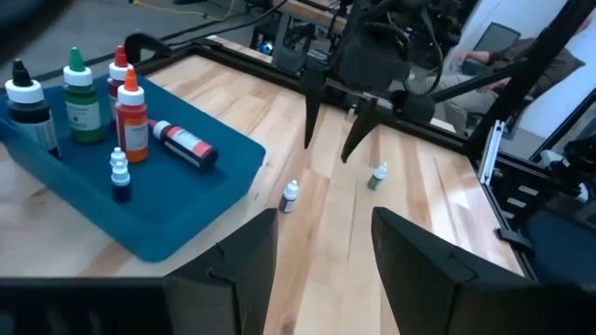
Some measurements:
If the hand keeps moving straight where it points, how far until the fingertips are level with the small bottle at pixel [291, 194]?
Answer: about 259 millimeters
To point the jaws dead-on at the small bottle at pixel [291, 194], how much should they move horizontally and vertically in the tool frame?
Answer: left: 23 millimeters and down: 107 millimeters
